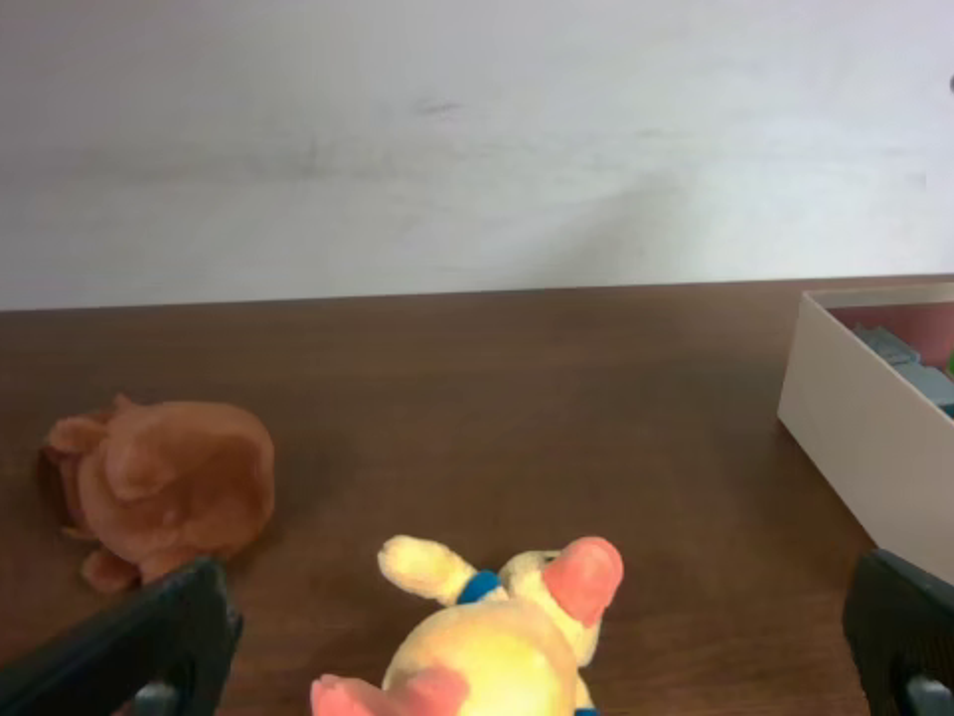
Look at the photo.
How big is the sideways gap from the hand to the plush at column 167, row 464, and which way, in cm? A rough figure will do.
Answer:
Best guess: 17 cm left.
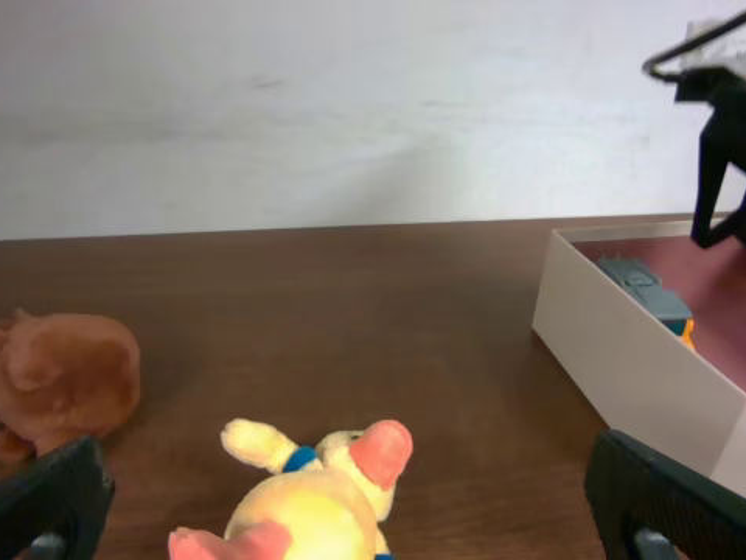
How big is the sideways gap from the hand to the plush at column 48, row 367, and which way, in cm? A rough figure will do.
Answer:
Best guess: 17 cm left.
